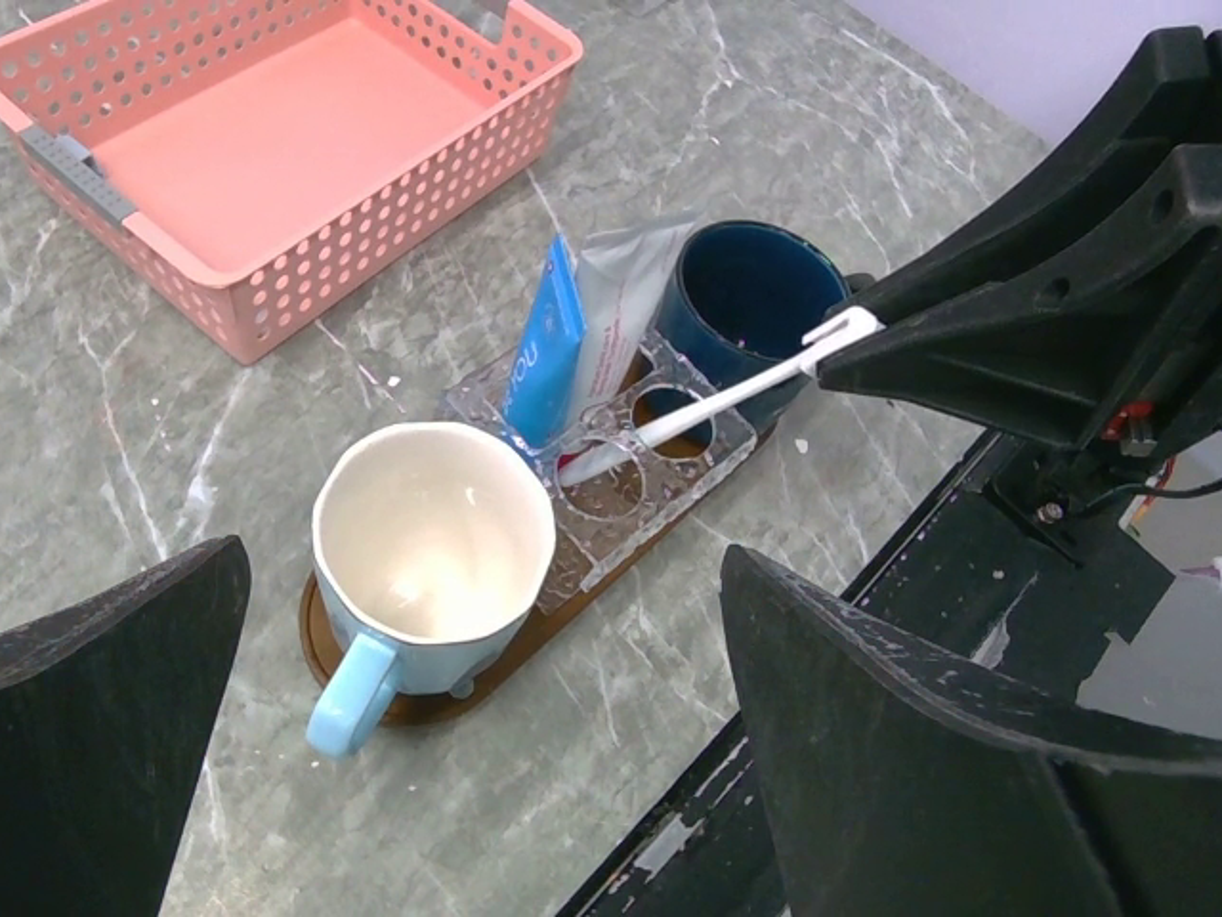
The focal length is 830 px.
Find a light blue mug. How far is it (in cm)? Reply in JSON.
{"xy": [436, 524], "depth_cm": 31.6}
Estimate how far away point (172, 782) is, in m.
0.119
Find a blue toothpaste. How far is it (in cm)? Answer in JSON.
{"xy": [554, 333], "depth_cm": 30.1}
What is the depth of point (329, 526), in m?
0.280
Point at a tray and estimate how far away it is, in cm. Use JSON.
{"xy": [262, 138], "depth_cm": 54.2}
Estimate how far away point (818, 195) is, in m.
0.607
